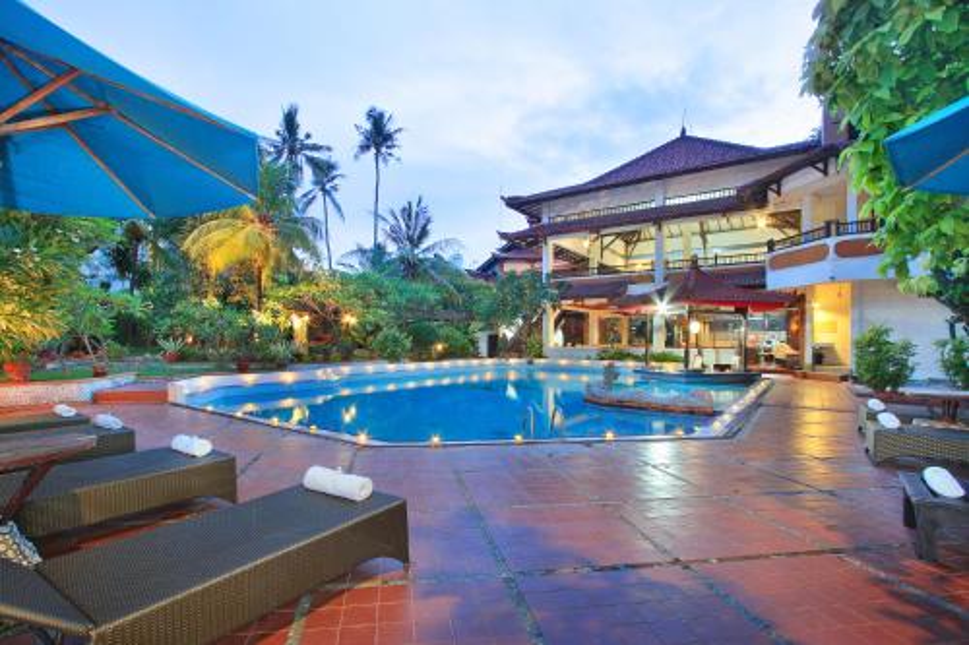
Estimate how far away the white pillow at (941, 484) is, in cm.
305.7
